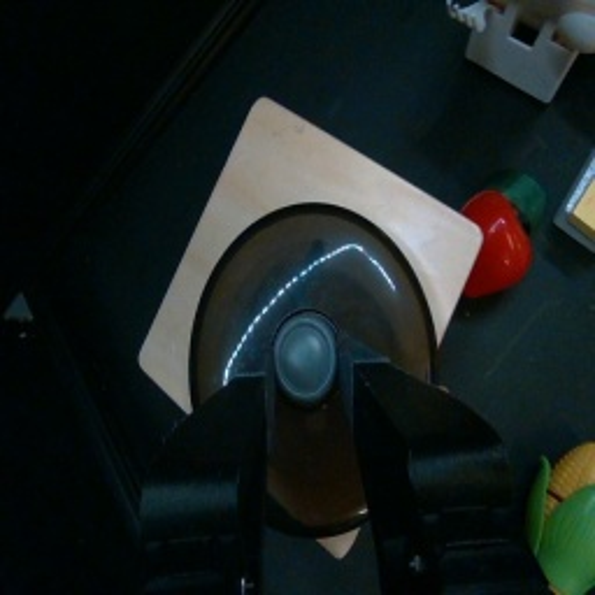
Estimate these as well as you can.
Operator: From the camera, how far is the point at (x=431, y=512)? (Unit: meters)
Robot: 0.071 m
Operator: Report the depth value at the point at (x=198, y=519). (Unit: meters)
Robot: 0.069 m
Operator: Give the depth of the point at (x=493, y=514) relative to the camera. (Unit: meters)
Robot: 0.071 m
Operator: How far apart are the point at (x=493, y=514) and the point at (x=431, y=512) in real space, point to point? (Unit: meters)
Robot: 0.012 m
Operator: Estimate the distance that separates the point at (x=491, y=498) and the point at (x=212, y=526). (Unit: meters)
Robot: 0.055 m
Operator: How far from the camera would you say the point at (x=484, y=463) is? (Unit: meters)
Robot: 0.072 m
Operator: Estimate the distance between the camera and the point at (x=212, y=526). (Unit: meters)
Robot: 0.070 m
